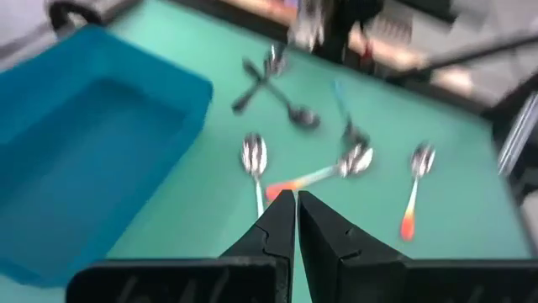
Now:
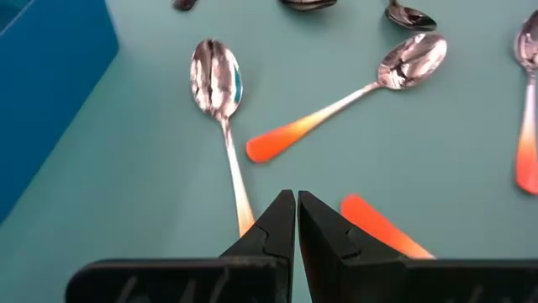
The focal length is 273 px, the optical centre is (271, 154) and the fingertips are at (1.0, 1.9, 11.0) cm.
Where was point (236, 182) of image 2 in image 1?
[259, 210]
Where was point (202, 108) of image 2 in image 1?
[245, 166]
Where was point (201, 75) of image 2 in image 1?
[247, 149]
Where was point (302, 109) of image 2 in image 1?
[297, 175]
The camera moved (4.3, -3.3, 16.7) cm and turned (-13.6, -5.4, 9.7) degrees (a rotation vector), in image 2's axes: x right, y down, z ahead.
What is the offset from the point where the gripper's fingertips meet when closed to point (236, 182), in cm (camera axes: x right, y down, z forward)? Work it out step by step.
Same point in image 1: (259, 210)
Lens distortion: small
Without the rotation = (259, 210) rotated by (13.6, 5.4, -9.7) degrees = (289, 144)
Disparity in x = 289 - 236 = 53 px
Pixels from centre = 289 - 271 = 18 px
Depth = (focal length × move right - pixels from centre × move ahead) / disparity = (273 × 4.3 - 18 × 16.7) / 53 = (1173.9 - 300.6) / 53 = 873.3 / 53 = 16.5 cm
Right of the camera = (x - centre x) × depth / focal length = (236 - 271) × 16.5 / 273 = -2.1 cm
Down from the camera = (y - centre y) × depth / focal length = (182 - 154) × 16.5 / 273 = 1.7 cm
From the fingertips = (right, down, depth) - fingertips = (-2.1, 1.7, 16.5) - (1.0, 1.9, 11.0) = (-3.1, -0.2, 5.5) cm
Would closing now pinch that exact spot? no
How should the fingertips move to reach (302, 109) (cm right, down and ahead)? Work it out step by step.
Same point in image 1: (297, 175)
Lens distortion: small, but the shift is too small to rely on once the turn is undone
Depth ≈ 19.3 cm
Right of the camera = (x - centre x) × depth / focal length = (302 - 271) × 19.3 / 273 = 2.2 cm
Down from the camera = (y - centre y) × depth / focal length = (109 - 154) × 19.3 / 273 = -3.2 cm
From the fingertips = (right, down, depth) - fingertips = (2.2, -3.2, 19.3) - (1.0, 1.9, 11.0) = (1.2, -5.1, 8.3) cm
Would closing now pinch that exact spot? no
